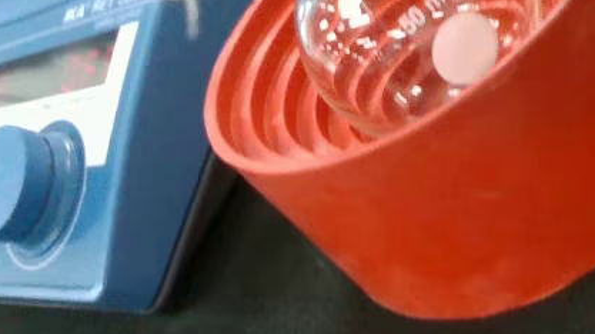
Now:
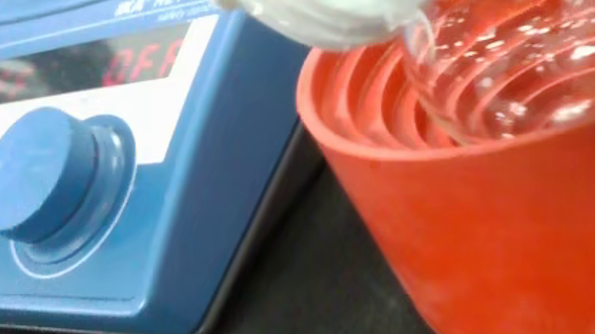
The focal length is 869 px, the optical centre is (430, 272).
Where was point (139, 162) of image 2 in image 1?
[87, 164]
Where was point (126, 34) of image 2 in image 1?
[72, 42]
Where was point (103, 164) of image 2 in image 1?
[59, 169]
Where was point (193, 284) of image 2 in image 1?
[145, 267]
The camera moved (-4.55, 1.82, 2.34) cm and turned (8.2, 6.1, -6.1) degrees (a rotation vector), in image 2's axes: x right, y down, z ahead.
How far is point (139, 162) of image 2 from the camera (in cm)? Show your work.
Match in image 1: (87, 164)
Lens distortion: small
Corrected for the turn = (87, 164) rotated by (-8.2, -6.1, 6.1) degrees = (-13, 244)
Parallax in x = -13 - 139 = -152 px
Pixels from centre = -13 - 430 = -443 px
Depth = (focal length * move right - pixels from centre * move ahead) / parallax = (869 * (-4.55) - (-443) * 2.34) / (-152) = (-3953.95 - (-1036.62)) / (-152) = -2917.33 / (-152) = 19.2 cm
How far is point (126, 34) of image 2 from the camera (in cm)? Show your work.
Match in image 1: (72, 42)
Lens distortion: small
Corrected for the turn = (72, 42) rotated by (-8.2, -6.1, 6.1) degrees = (-7, 121)
Parallax in x = -7 - 126 = -133 px
Pixels from centre = -7 - 430 = -437 px
Depth = (focal length * move right - pixels from centre * move ahead) / parallax = (869 * (-4.55) - (-437) * 2.34) / (-133) = (-3953.95 - (-1022.58)) / (-133) = -2931.37 / (-133) = 22.0 cm
